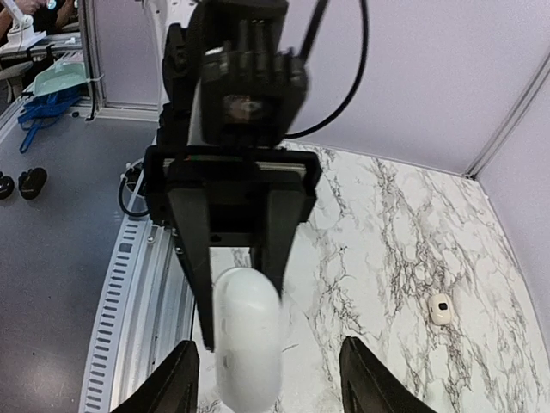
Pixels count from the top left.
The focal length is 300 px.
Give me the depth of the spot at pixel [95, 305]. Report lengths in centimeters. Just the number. 32.6
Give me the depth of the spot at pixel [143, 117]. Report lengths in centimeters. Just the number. 57.8
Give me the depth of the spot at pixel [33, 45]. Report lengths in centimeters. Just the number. 72.7
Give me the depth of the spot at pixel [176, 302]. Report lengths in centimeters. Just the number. 35.6
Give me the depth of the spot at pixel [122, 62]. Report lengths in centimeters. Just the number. 51.8
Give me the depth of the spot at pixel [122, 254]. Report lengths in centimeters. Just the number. 38.1
